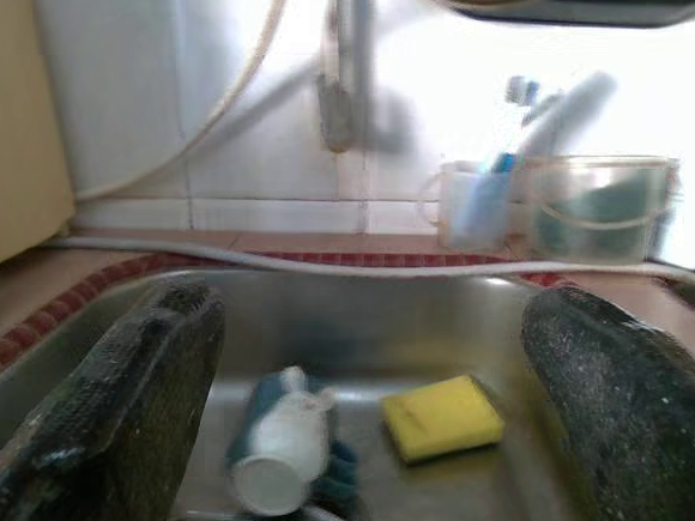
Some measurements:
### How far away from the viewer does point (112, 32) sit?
The camera sees point (112, 32) at a depth of 46.7 cm.

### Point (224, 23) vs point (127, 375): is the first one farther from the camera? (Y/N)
Y

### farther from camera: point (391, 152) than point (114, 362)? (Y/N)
Y

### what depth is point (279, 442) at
From the viewpoint of this photo, point (279, 442) is 35.1 cm away.

